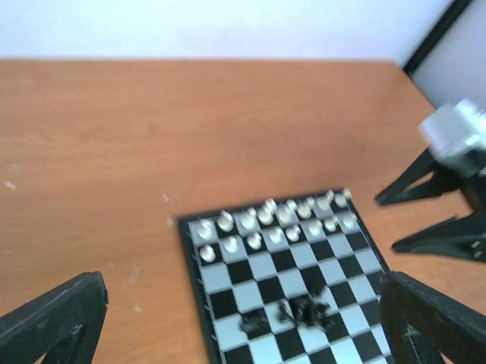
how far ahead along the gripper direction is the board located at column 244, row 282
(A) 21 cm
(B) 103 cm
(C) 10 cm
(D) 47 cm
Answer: (A)
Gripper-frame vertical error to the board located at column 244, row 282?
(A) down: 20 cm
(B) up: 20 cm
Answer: (A)
